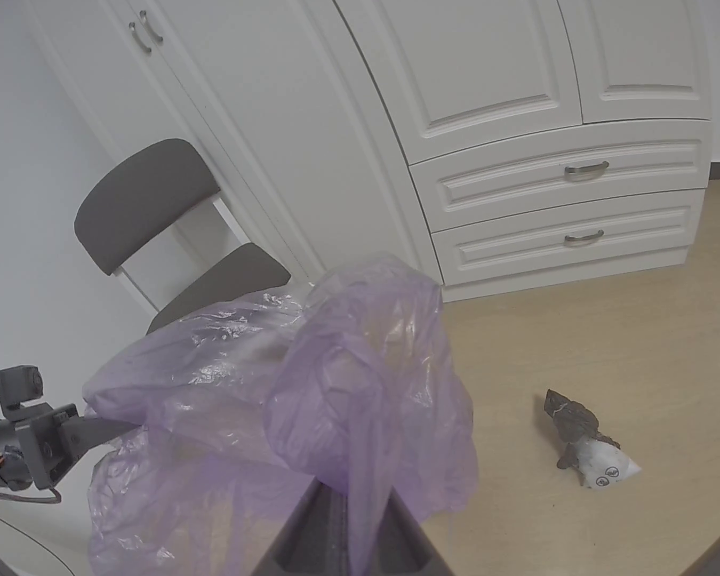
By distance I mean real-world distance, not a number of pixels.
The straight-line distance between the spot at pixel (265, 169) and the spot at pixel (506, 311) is 75 cm.
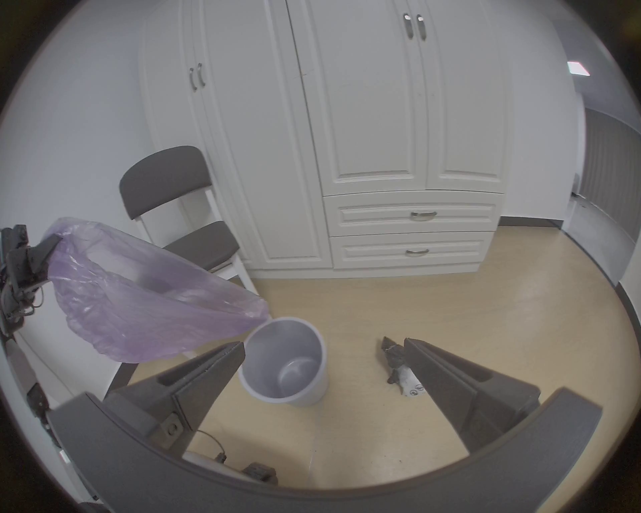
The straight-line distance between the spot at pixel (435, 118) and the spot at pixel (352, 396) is 95 cm.
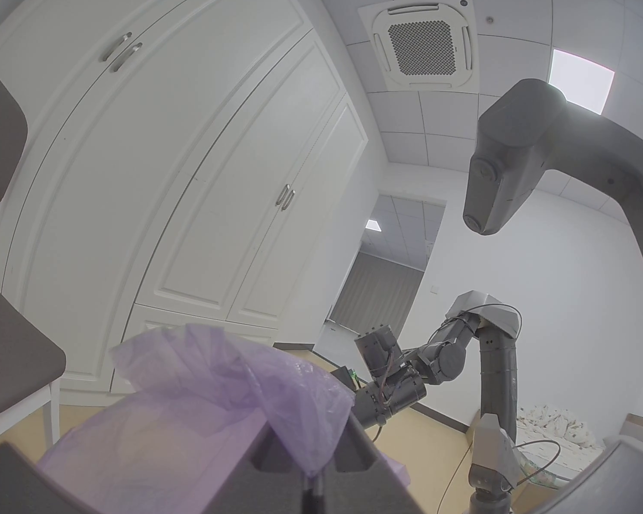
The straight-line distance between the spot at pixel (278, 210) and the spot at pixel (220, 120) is 44 cm.
